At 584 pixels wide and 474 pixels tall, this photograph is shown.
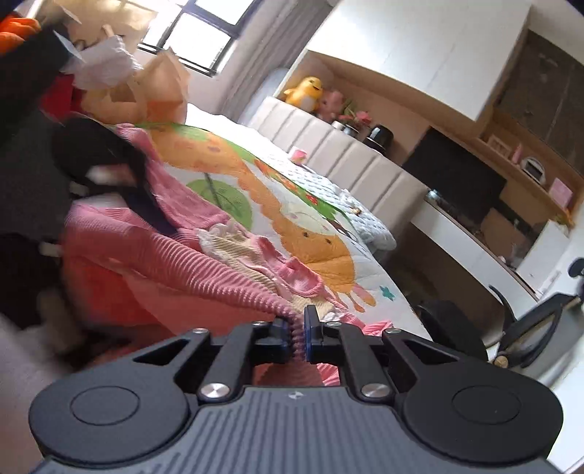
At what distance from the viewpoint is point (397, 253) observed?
1753 mm

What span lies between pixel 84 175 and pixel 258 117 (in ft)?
7.074

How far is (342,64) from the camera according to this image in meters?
1.794

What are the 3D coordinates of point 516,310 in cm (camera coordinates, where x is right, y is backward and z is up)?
(120.9, -110.0, -34.2)

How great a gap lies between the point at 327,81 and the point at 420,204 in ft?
4.999

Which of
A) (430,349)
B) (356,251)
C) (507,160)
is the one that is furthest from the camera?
(507,160)

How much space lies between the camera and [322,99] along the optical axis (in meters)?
2.153

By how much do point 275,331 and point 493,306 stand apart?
6.435 ft

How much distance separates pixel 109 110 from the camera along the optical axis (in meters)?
0.506

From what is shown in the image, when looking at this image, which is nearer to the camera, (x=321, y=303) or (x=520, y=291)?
(x=321, y=303)

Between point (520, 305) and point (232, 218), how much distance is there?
5.010 ft

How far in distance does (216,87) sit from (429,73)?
204.0cm

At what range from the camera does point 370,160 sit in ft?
5.045

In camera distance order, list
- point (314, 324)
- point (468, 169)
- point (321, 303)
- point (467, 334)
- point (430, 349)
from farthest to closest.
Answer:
point (468, 169), point (467, 334), point (321, 303), point (314, 324), point (430, 349)

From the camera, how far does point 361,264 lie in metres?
0.612

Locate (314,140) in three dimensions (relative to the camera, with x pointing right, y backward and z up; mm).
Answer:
(131, -1743, 724)

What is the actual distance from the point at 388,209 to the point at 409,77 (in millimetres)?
923

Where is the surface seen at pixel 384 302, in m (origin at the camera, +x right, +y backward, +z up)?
(0.188, -0.545, -0.114)

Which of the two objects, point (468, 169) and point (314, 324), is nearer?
point (314, 324)

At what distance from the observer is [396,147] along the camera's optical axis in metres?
1.940

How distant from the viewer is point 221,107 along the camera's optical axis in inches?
100.31

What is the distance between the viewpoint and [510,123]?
1345 millimetres

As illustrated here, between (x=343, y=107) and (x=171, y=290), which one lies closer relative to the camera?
(x=171, y=290)
